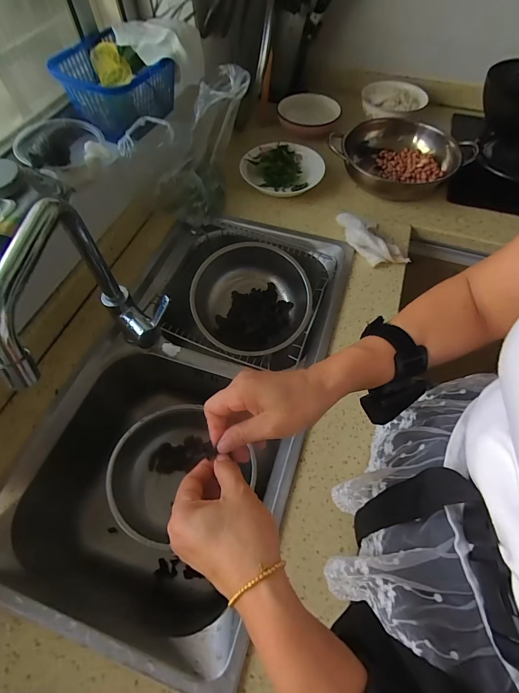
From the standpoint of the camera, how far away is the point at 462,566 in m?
0.23

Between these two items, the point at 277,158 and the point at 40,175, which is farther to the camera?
the point at 277,158

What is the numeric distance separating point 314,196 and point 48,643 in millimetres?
879

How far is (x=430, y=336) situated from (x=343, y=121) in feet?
2.75

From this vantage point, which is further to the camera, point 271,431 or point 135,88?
point 135,88

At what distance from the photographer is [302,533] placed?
0.44 metres

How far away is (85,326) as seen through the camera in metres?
0.62

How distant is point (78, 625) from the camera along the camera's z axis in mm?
386

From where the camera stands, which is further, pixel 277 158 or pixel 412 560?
pixel 277 158

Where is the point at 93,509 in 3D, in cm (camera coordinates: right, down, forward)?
(-30.5, 29.9, 61.1)

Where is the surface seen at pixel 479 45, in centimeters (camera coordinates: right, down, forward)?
(79.2, -108.2, 119.7)

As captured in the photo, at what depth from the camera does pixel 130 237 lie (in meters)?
0.71

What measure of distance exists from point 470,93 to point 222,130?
822mm

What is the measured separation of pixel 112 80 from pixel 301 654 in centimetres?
74.4

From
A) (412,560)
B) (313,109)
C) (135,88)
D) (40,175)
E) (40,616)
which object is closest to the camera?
(412,560)

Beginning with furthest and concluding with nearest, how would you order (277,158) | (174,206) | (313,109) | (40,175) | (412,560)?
1. (313,109)
2. (277,158)
3. (174,206)
4. (40,175)
5. (412,560)

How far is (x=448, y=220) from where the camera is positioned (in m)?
0.75

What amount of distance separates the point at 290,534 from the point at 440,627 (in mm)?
213

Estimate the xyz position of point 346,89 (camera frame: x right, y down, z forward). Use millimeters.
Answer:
(302, -885, 1148)

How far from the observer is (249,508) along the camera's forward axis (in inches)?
9.36

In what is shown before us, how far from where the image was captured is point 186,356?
1.950 ft

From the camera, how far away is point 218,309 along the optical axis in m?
0.68

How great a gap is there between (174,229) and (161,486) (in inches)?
20.98
